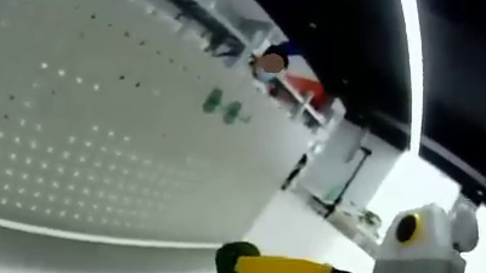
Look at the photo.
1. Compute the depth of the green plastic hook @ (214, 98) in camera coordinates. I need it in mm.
413 mm
